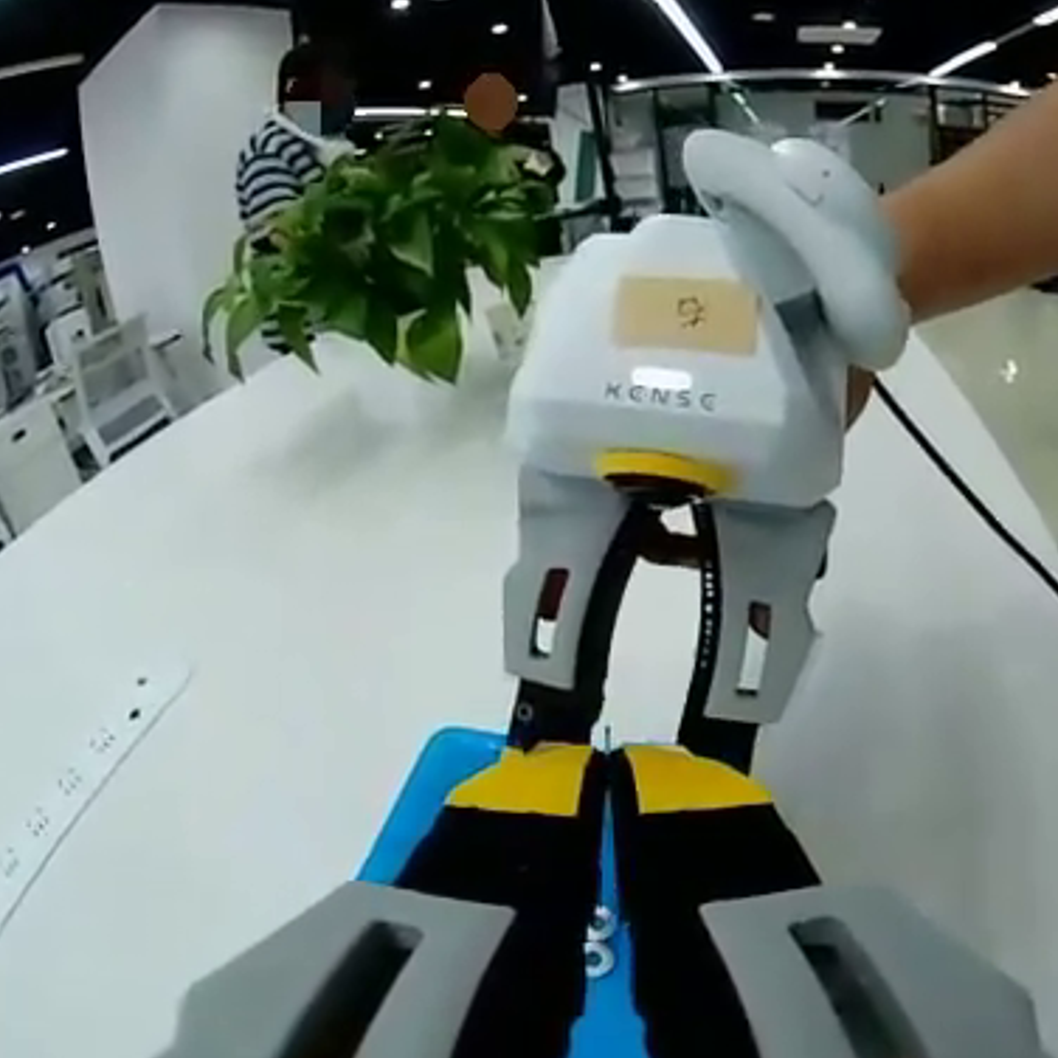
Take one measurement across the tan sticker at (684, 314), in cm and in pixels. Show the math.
True span: about 2.4 cm
Edges: (618, 312), (755, 317)
Apparent span = sqrt((755 - 618)^2 + (317 - 312)^2) = 137 px
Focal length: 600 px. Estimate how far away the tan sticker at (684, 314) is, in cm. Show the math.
Depth = focal length * true span / apparent span = 600 * 2.4 / 137 = 10.5 cm
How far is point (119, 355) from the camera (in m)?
1.908
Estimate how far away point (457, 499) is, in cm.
48.9
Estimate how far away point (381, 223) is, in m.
0.481
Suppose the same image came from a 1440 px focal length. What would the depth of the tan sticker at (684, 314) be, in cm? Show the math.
Depth = focal length * true span / apparent span = 1440 * 2.4 / 137 = 25.2 cm
